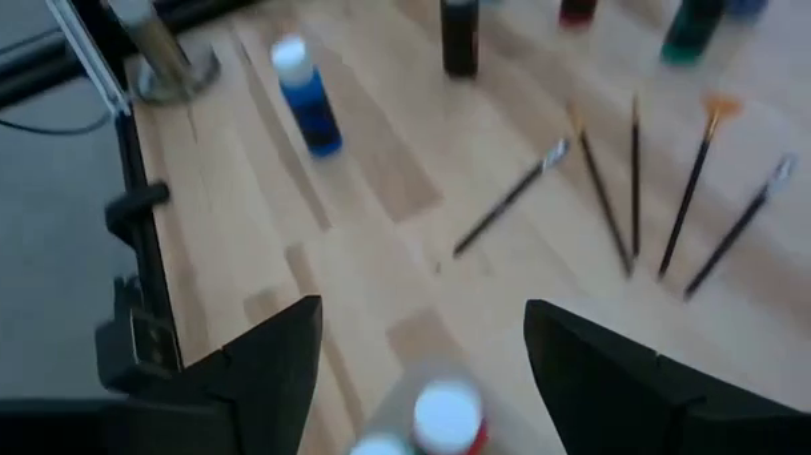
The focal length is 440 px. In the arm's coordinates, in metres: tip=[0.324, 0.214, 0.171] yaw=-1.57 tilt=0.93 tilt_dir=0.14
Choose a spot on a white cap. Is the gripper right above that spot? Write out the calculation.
White cap: at (448, 415)
Where the gripper would land: (450, 393)
Error right in the image ~ -0.001 m
Error up in the image ~ -0.009 m
Image right, in the arm's axes = (cos(yaw), sin(yaw)) = (cos(-1.57), sin(-1.57)) = (0.001, -1.000)
Image up, in the arm's axes = (-sin(yaw), cos(yaw)) = (1.000, 0.001)
Move = error right * image right + error up * image up = -0.001 * (0.001, -1.000) + (-0.009) * (1.000, 0.001) = (-0.009, 0.001) m
Target = tip + move = (0.324, 0.214) + (-0.009, 0.001) = (0.315, 0.215) m
Length of the move = sqrt((-0.009)**2 + 0.001**2) = 0.009 m
Lined up (within 0.02 m)? 0.009 < 0.02, so yes
